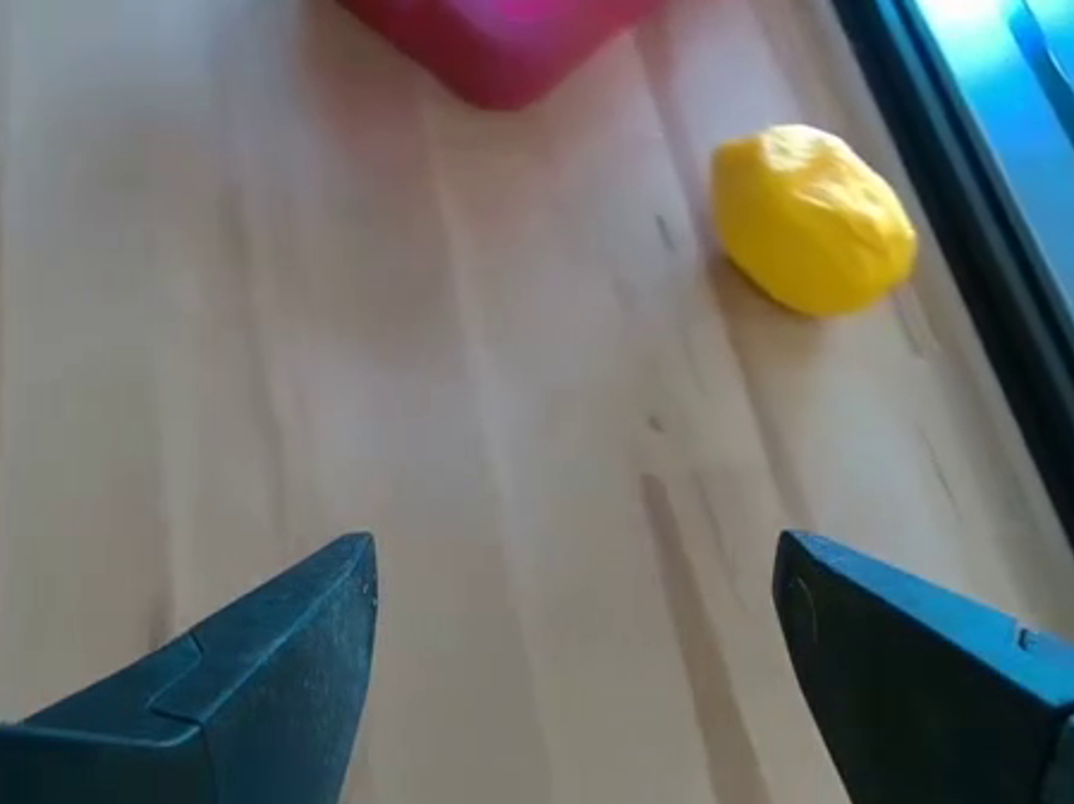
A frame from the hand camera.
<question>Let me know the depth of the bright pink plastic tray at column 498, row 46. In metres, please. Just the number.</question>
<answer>0.245</answer>
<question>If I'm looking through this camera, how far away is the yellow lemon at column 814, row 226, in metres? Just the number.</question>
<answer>0.231</answer>
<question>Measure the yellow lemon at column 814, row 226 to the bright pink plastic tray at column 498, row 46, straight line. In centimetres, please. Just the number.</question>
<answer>11.3</answer>
